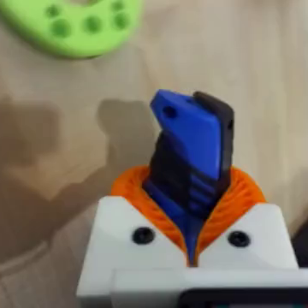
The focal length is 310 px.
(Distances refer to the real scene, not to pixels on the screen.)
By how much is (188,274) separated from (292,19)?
13.36 inches

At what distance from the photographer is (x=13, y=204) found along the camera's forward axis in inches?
6.99

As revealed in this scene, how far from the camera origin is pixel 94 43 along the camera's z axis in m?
0.17

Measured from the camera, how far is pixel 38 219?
7.42 inches

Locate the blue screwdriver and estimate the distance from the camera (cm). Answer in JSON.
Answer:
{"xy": [190, 149], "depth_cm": 15.8}

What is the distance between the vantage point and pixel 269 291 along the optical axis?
10.4cm

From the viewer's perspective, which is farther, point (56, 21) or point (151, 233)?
point (56, 21)

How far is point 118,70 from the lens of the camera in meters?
0.21

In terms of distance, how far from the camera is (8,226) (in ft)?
0.58

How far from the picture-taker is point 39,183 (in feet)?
0.61

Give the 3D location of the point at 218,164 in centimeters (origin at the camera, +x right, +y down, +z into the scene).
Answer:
(3.3, 0.5, 15.6)

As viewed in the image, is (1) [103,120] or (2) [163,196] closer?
(2) [163,196]

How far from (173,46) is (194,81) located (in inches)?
1.35

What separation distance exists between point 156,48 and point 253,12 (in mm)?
132

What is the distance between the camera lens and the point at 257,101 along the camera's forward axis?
318 mm

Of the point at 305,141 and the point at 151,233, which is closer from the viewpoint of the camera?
the point at 151,233

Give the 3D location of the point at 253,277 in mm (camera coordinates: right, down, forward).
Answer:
(33, 42, 103)

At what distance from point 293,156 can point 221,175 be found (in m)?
0.28
